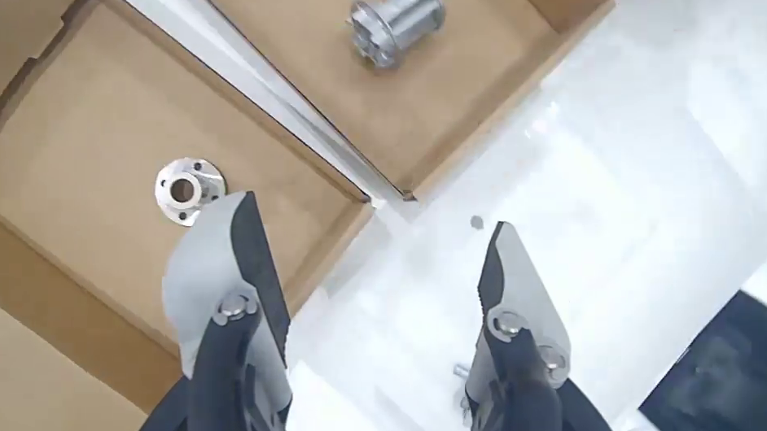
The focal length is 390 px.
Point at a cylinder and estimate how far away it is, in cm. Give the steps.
Location: (396, 23)
Edges: (353, 43), (443, 6)
Size in pixels = √((443 - 353)² + (43 - 6)²) = 97 px
Actual size ≈ 7.1 cm
Distance from the camera = focal length × actual size / size in pixels = 390 × 7.1 / 97 = 28.5 cm
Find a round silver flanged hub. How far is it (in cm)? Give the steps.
Location: (190, 192)
Edges: (161, 210), (212, 164)
Size in pixels = √((212 - 161)² + (210 - 164)²) = 69 px
Actual size ≈ 5.6 cm
Distance from the camera = focal length × actual size / size in pixels = 390 × 5.6 / 69 = 31.7 cm
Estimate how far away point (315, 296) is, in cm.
33.7
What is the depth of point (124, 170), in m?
0.318
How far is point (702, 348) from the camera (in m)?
0.611
